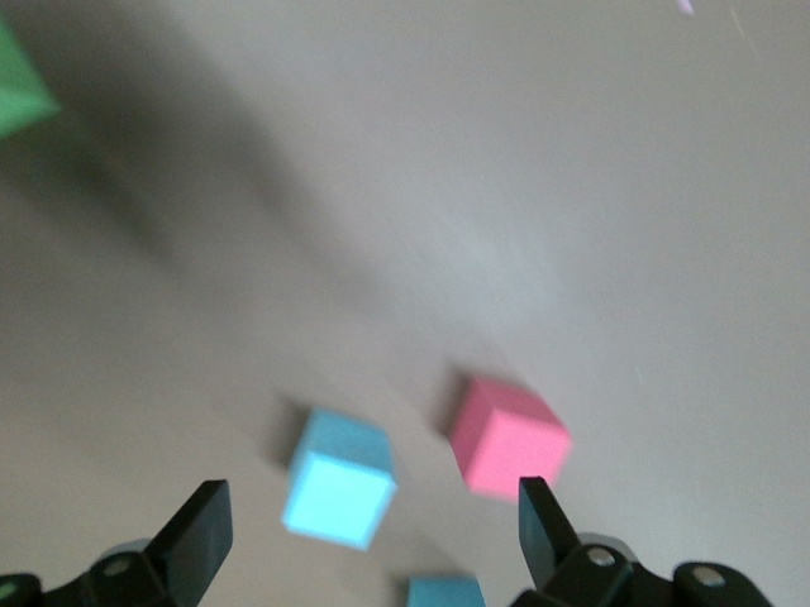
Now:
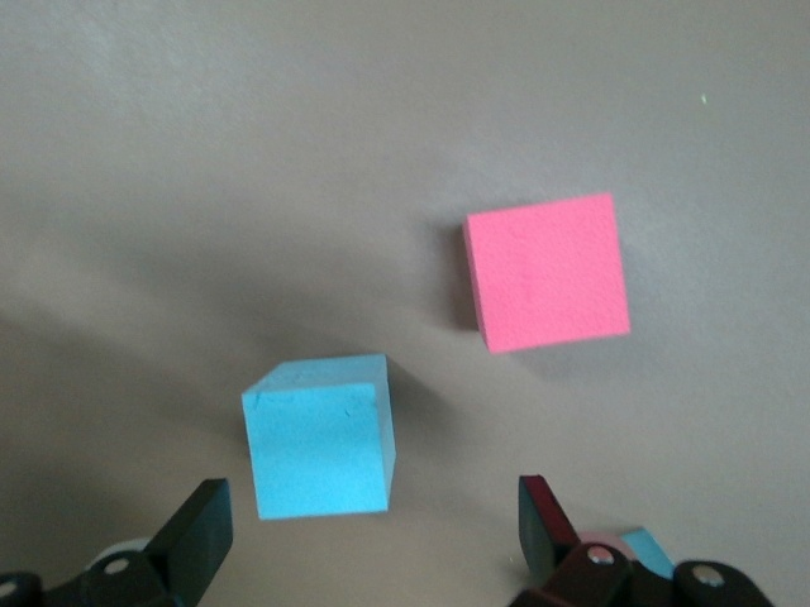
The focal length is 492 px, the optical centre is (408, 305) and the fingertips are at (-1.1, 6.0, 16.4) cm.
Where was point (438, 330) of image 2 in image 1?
[426, 432]
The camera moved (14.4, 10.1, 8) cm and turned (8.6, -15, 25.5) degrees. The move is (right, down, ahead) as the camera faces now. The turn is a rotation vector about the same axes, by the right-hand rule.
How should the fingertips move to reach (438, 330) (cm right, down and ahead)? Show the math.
In image 1: (426, 432)
Lens distortion: small
Corrected for the turn = (426, 432) rotated by (-8.6, 15, -25.5) degrees = (638, 470)
Shift in x = 638 - 438 = 200 px
Pixels from centre = 638 - 408 = 230 px
Depth = (focal length × move right - pixels from centre × move ahead) / shift = (492 × 14.4 - 230 × 8) / 200 = (7084.8 - 1840) / 200 = 5244.8 / 200 = 26.2 cm
Right of the camera = (x - centre x) × depth / focal length = (438 - 408) × 26.2 / 492 = 1.6 cm
Down from the camera = (y - centre y) × depth / focal length = (330 - 305) × 26.2 / 492 = 1.3 cm
From the fingertips = (right, down, depth) - fingertips = (1.6, 1.3, 26.2) - (-1.1, 6.0, 16.4) = (2.7, -4.7, 9.8) cm
Would the fingertips close on that exact spot? no
